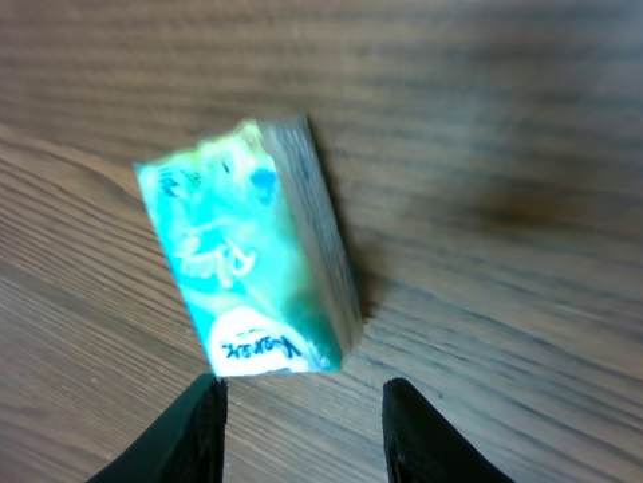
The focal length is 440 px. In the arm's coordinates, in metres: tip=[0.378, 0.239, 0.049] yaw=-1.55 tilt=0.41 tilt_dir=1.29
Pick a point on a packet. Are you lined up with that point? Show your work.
Packet: pixel (233, 192)
Going straight down, the gripper lands at: (377, 301)
Gap right in the image ≈ -0.034 m
Gap up in the image ≈ 0.039 m
Image right, in the arm's axes = (cos(yaw), sin(yaw)) = (cos(-1.55), sin(-1.55)) = (0.021, -1.000)
Image up, in the arm's axes = (-sin(yaw), cos(yaw)) = (1.000, 0.021)
Move = gap right × image right + gap up × image up = -0.034 × (0.021, -1.000) + 0.039 × (1.000, 0.021) = (0.038, 0.035) m
New position = tip + move = (0.378, 0.239) + (0.038, 0.035) = (0.416, 0.274) m
Distance to move = √(0.038² + 0.035²) = 0.052 m
Lined up (within 0.02 m)? 0.052 ≥ 0.02, so no
